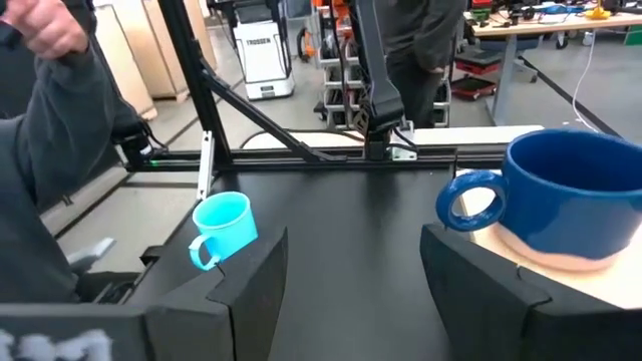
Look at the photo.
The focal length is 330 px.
Q: From the camera's viewpoint, should the handle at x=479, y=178 be moved left or right to close the sideways gap to the mug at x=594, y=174? Return JSON.
A: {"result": "right"}
Q: If you push the handle sideways from its right side, as seen from the camera, does it move away from the gripper or toward the gripper? Return JSON.
A: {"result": "toward the gripper"}
Q: Nudging the mug so it sits nearer the image's vertical centre line means moving it which way, left or right? Return JSON.
A: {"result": "left"}
